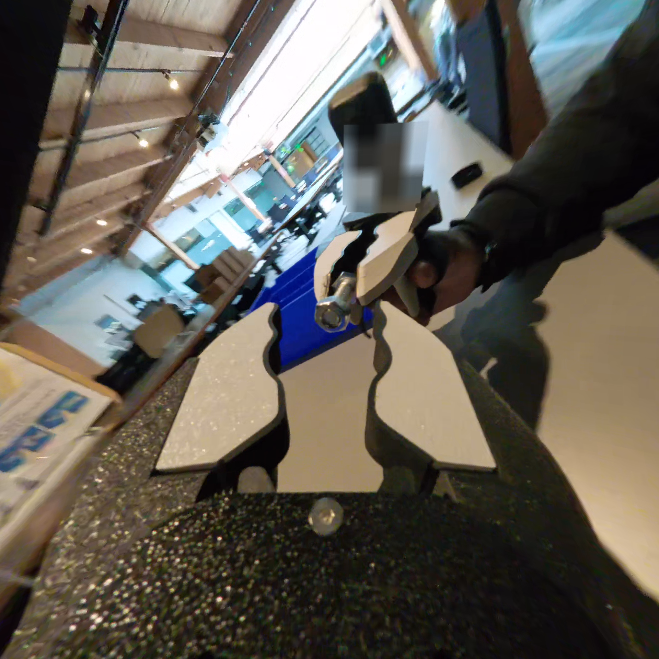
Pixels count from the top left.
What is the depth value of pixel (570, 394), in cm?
19.5 cm
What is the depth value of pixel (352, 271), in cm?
19.0 cm
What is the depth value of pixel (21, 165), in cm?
217.4 cm
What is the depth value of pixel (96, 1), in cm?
259.6 cm
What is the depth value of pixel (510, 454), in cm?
6.5 cm
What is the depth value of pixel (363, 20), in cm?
462.8 cm
